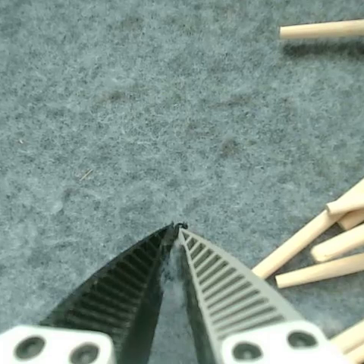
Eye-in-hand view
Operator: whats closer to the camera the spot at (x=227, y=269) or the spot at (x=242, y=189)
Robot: The closer one is the spot at (x=227, y=269).
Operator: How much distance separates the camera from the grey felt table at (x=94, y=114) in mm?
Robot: About 140 millimeters.
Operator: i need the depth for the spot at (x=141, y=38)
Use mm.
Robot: It's about 139 millimeters away.
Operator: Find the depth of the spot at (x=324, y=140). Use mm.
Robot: I'd estimate 127 millimeters.
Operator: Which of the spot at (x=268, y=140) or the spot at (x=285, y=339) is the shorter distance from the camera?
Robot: That would be the spot at (x=285, y=339).
